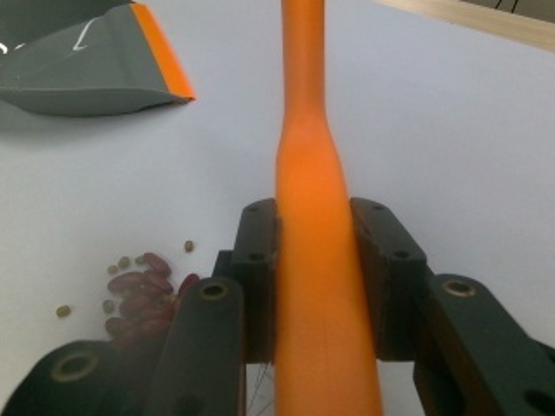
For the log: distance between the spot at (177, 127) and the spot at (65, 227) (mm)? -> ~91 mm
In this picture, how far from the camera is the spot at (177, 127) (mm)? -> ~243 mm
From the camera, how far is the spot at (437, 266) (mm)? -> ~170 mm
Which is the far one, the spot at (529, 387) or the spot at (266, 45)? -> the spot at (266, 45)
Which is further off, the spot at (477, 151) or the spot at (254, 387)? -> the spot at (477, 151)
